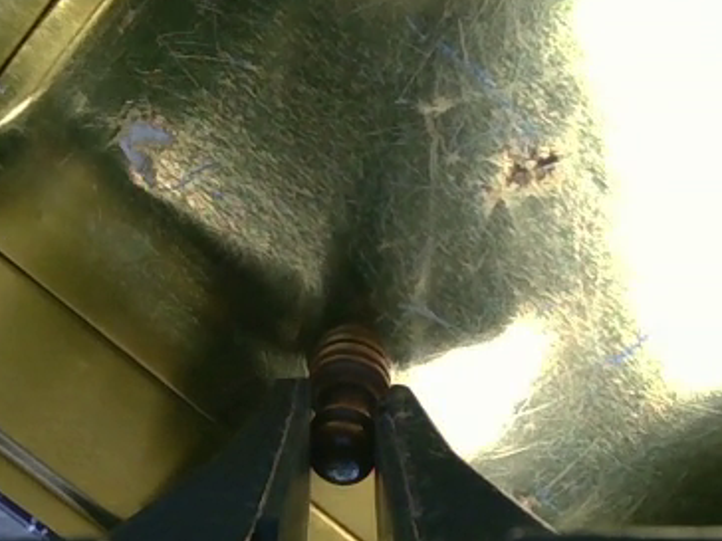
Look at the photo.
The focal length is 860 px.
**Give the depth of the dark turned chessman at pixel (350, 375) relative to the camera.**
15.0 cm.

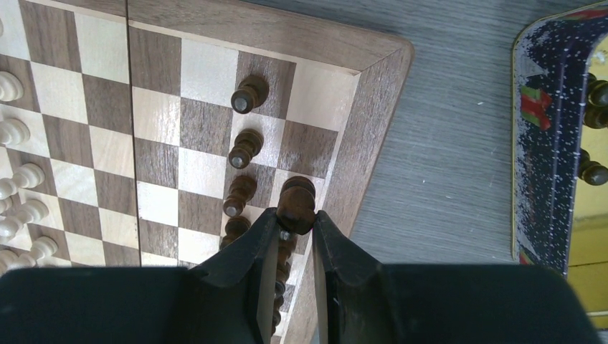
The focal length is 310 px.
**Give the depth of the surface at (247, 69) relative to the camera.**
16.1 cm.

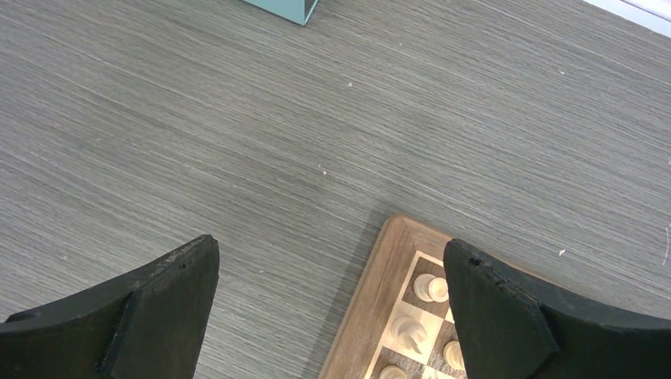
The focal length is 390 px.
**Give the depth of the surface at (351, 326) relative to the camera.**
24.5 cm.

